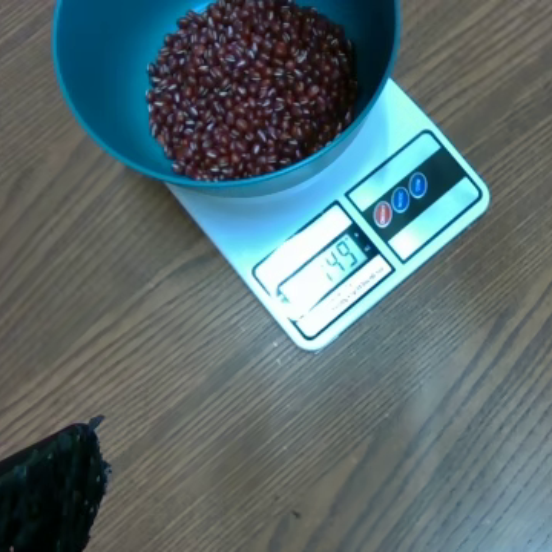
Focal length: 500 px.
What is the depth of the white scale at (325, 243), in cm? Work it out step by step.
Actual size ≈ 15.3 cm
Edge pixels: (238, 274), (429, 117)
Apparent size = √((429 - 238)² + (274 - 117)²) = 247 px
Depth = focal length × actual size / apparent size = 500 × 15.3 / 247 = 31.0 cm
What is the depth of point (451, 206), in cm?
30.7
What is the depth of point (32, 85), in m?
0.344
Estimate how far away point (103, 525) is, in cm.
28.7
